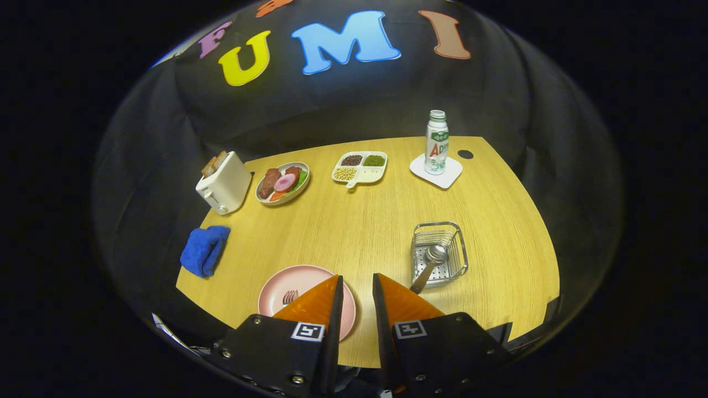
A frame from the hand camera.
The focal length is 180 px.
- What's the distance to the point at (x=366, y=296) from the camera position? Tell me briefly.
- The camera is 28.6 cm from the point at (x=366, y=296).
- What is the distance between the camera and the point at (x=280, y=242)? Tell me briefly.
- I'd say 40.6 cm.
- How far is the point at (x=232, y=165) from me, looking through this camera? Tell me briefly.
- I'd say 51.7 cm.
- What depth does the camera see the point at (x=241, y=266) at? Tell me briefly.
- It's roughly 36.4 cm from the lens.
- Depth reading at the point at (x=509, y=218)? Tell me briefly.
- Roughly 34.3 cm from the viewpoint.
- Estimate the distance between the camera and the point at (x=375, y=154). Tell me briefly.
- It's 61.0 cm away.
